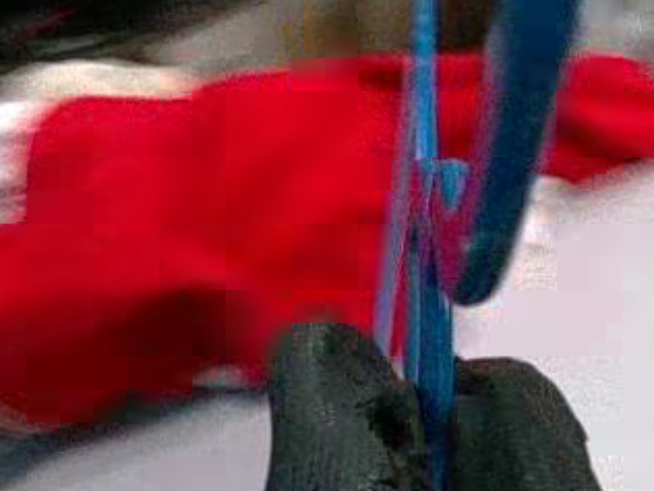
What is the depth value of the spot at pixel <220, 191>? Answer in a sentence.
The z-distance from the camera to the spot at pixel <220, 191> is 39.4 centimetres.
How far is it from the spot at pixel <427, 463> over to the spot at pixel <228, 253>? Answer in a sentence.
The straight-line distance between the spot at pixel <427, 463> and the spot at pixel <228, 253> is 30.0 centimetres.
Guess how far the spot at pixel <388, 390> is from the lens. Answer in a sentence.
The estimated depth of the spot at pixel <388, 390> from the camera is 7.7 centimetres.
please estimate depth for the spot at pixel <278, 471>
Answer in a sentence.
The distance between the lens and the spot at pixel <278, 471> is 6.8 centimetres.
Next: the spot at pixel <168, 405> or the spot at pixel <427, 463>, which is closer to the camera? Answer in a sentence.
Between the spot at pixel <168, 405> and the spot at pixel <427, 463>, the lens is nearest to the spot at pixel <427, 463>.
If I'm looking through this camera, how far away is the spot at pixel <228, 253>? Answer in a sentence.
Measured from the camera, the spot at pixel <228, 253> is 36.9 centimetres away.
I'm checking: the spot at pixel <147, 475> further than 20 centimetres from the camera?
Yes.
How far off is the spot at pixel <220, 191> from the spot at pixel <388, 390>? Answer in a sentence.
The direct distance between the spot at pixel <388, 390> and the spot at pixel <220, 191> works out to 32.4 centimetres.
